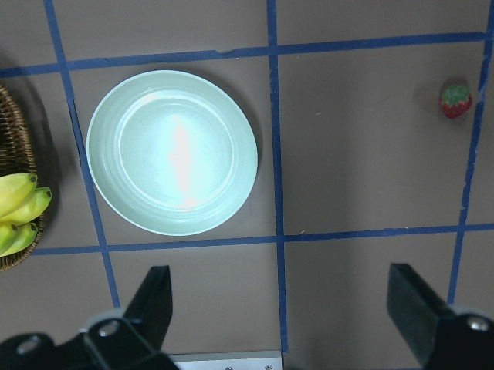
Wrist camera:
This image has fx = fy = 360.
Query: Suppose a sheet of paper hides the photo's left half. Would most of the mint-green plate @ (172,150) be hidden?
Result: Yes
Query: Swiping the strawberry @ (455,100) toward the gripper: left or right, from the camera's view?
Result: Left
